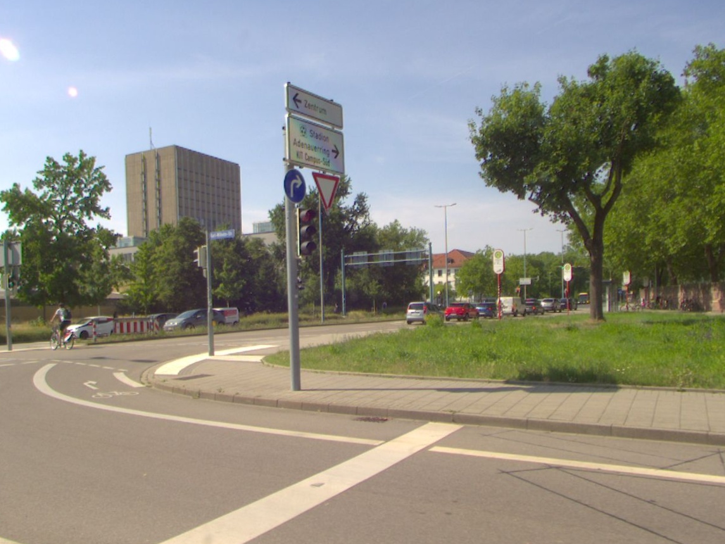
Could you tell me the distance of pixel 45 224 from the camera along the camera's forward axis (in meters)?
50.4

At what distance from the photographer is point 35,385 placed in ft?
41.2

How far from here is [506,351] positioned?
551 inches

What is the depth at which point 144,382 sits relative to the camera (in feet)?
43.5

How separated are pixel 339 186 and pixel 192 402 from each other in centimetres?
470

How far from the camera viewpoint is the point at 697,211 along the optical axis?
137ft

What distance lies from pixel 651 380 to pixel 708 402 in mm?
1421

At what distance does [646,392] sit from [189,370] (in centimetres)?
983

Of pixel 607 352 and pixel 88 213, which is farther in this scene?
pixel 88 213

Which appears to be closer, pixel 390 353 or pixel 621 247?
pixel 390 353

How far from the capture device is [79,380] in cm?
1343

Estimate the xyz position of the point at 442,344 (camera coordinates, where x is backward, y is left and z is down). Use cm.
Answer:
(-1765, -221, 197)

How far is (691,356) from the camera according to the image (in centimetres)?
1281

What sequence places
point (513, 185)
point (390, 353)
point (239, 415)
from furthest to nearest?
point (513, 185), point (390, 353), point (239, 415)

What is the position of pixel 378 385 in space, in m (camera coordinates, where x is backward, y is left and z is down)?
(-11.51, -0.27, 2.02)

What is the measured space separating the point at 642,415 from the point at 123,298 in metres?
69.7

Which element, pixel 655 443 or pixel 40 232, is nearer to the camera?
pixel 655 443

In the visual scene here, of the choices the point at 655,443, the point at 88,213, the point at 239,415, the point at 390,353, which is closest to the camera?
the point at 655,443

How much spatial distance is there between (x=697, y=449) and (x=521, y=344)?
9357 millimetres

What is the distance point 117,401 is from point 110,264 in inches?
1798

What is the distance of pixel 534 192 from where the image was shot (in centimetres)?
2605

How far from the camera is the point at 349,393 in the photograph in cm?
1065

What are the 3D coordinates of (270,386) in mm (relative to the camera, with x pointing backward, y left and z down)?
(-11617, 1763, 2099)
